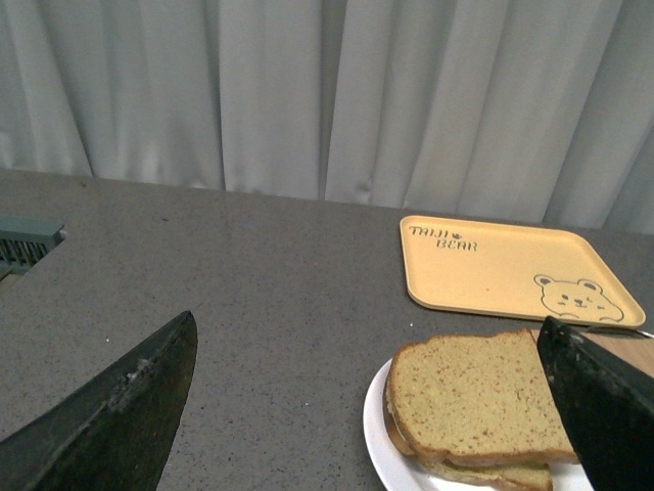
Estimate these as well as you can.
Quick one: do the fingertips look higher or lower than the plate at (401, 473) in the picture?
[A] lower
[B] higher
B

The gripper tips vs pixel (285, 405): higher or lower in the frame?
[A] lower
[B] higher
B

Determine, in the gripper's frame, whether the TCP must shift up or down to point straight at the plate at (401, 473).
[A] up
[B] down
B

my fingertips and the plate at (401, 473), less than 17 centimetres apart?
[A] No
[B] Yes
A

